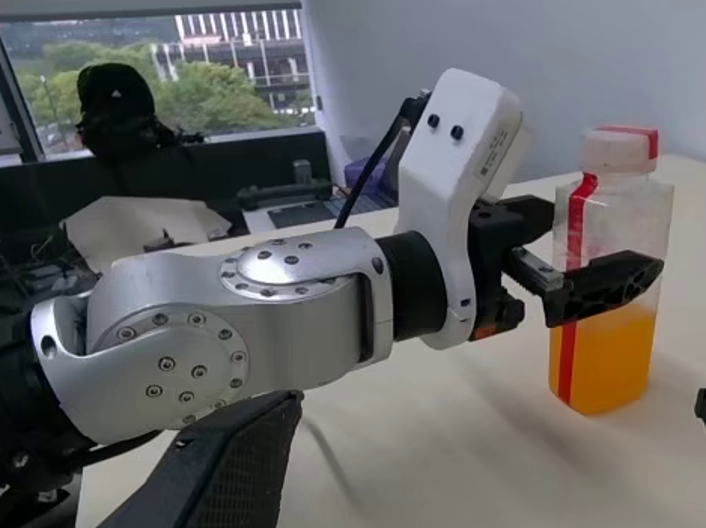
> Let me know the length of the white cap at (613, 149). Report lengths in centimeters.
Roughly 3.6 centimeters.
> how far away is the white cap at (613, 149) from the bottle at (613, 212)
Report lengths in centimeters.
Roughly 3.1 centimeters.
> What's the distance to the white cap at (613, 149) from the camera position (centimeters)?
Roughly 29.1 centimeters.
